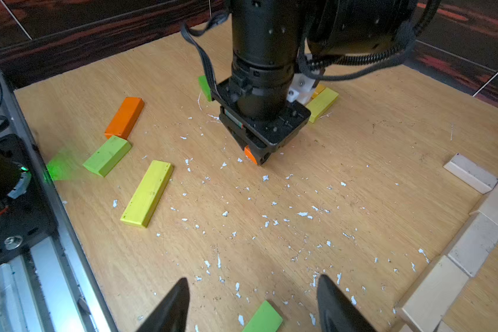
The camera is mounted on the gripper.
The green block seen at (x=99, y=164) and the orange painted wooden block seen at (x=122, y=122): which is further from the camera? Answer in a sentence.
Given the green block seen at (x=99, y=164) and the orange painted wooden block seen at (x=122, y=122), the farther one from the lens is the orange painted wooden block.

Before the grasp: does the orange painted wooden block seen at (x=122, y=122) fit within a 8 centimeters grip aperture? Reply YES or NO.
YES

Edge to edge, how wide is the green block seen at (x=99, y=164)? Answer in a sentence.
To fit around the green block seen at (x=99, y=164), the fingers should spread 3.4 centimeters.

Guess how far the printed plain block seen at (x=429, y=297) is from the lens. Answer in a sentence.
The distance from the camera to the printed plain block seen at (x=429, y=297) is 21.1 centimeters.

